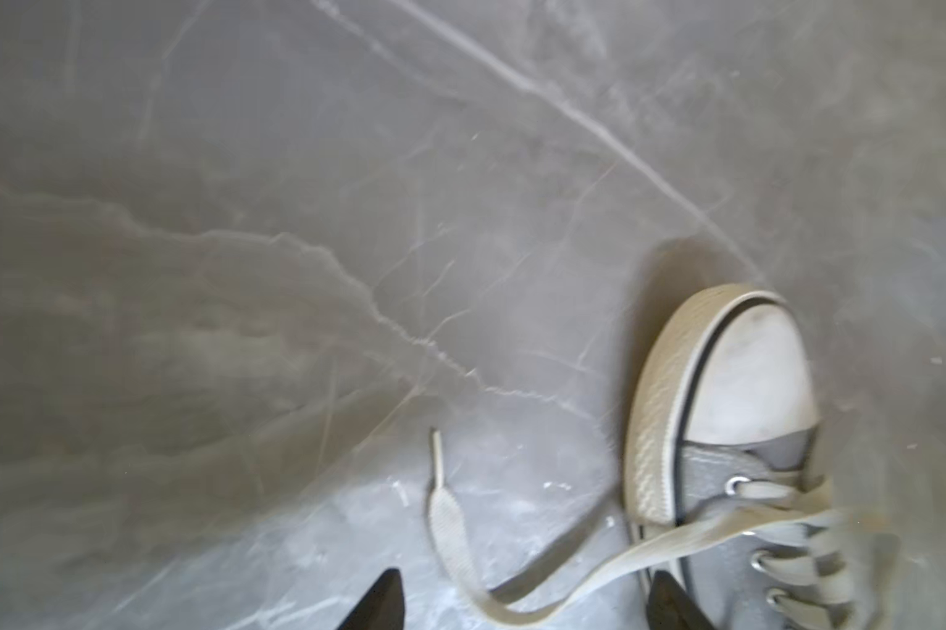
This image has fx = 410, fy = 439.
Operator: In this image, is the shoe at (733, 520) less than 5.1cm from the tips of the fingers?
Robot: No.
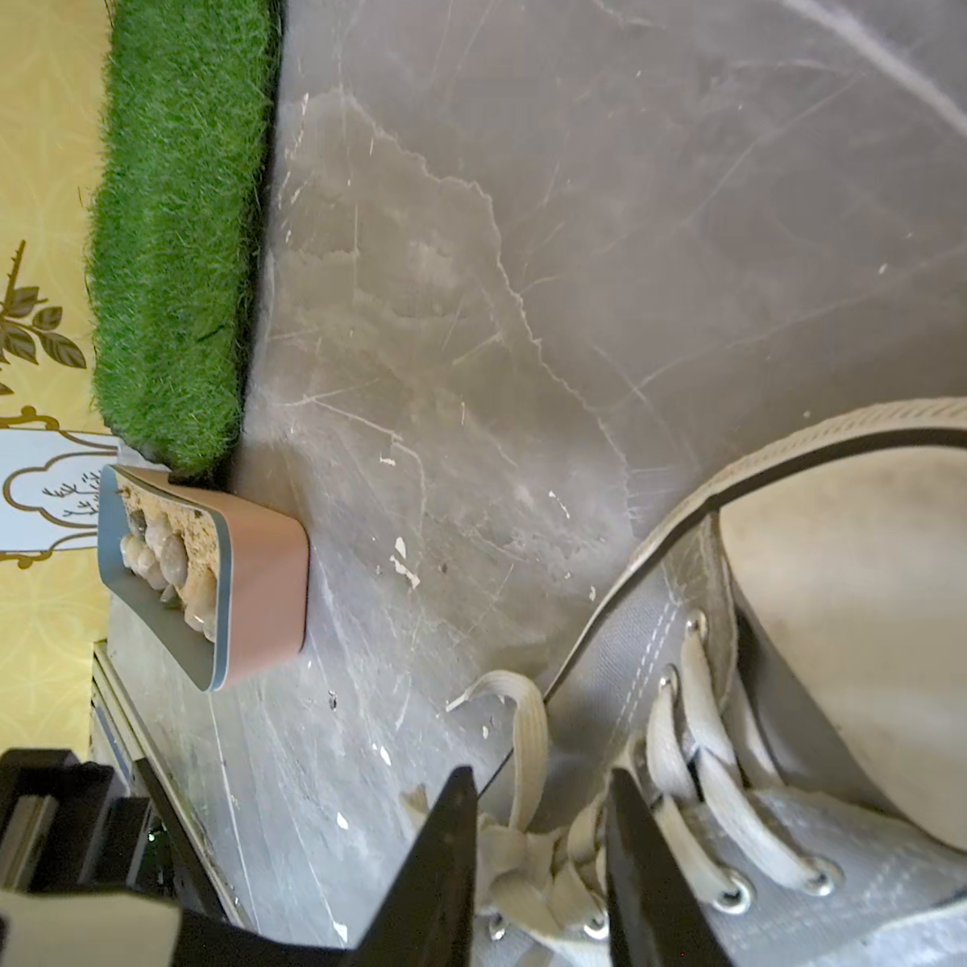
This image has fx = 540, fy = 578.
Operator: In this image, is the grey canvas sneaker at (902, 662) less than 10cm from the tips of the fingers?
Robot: Yes.
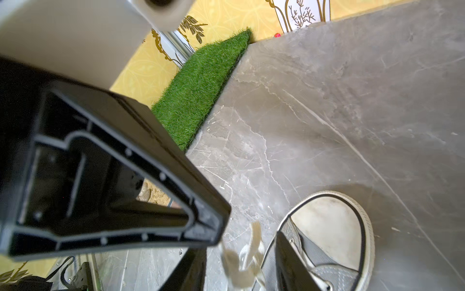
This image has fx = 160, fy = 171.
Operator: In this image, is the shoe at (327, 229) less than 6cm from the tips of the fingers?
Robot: No.
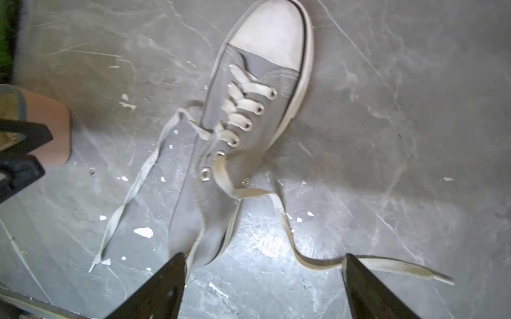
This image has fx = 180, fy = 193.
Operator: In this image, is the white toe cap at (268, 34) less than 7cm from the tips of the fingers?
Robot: No.
